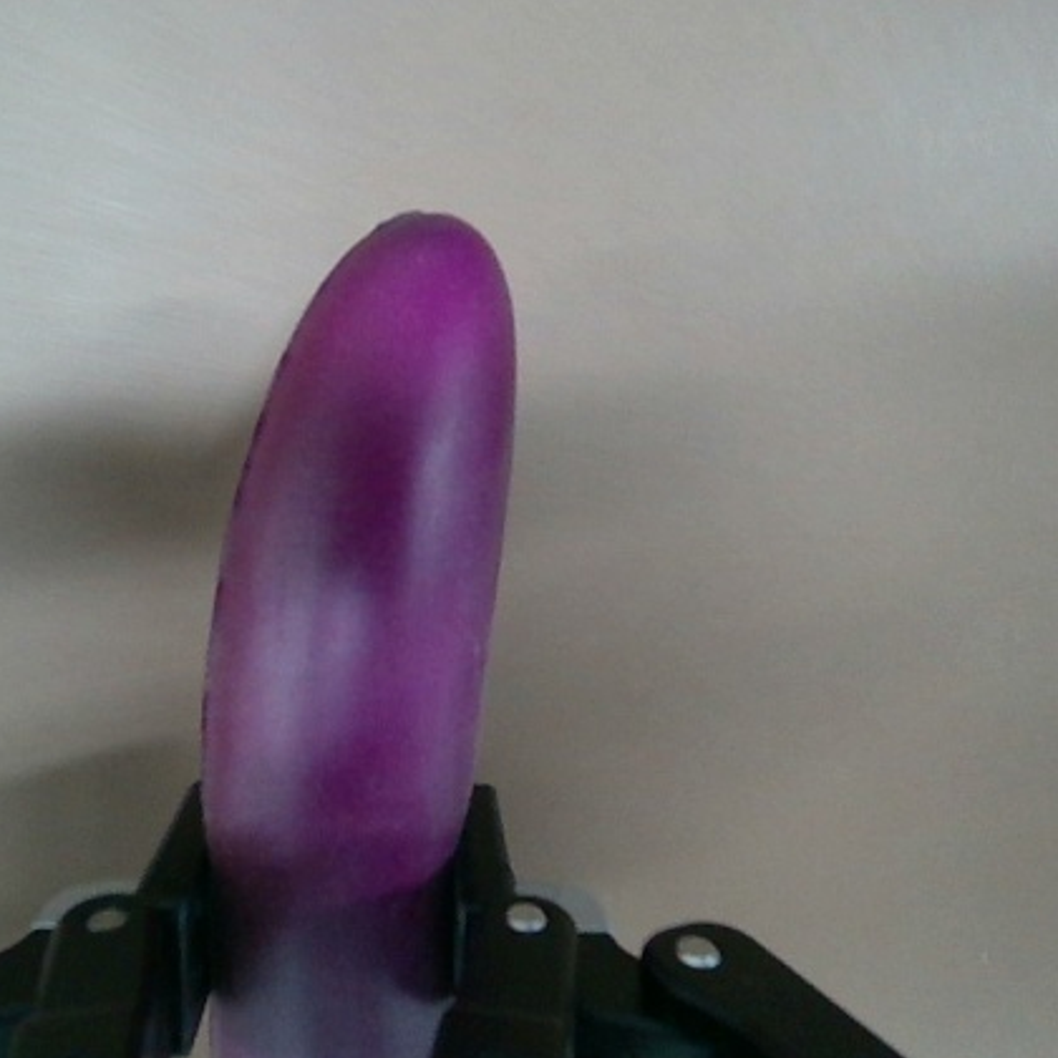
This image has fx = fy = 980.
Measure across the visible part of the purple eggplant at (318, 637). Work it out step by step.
Real span ≈ 3.3 cm
Opposite edges: (212, 625), (482, 658)
Span in the image = sqrt((482 - 212)^2 + (658 - 625)^2) = 272 px
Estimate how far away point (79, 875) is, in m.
0.18
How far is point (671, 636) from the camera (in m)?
0.21
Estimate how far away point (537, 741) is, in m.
0.20
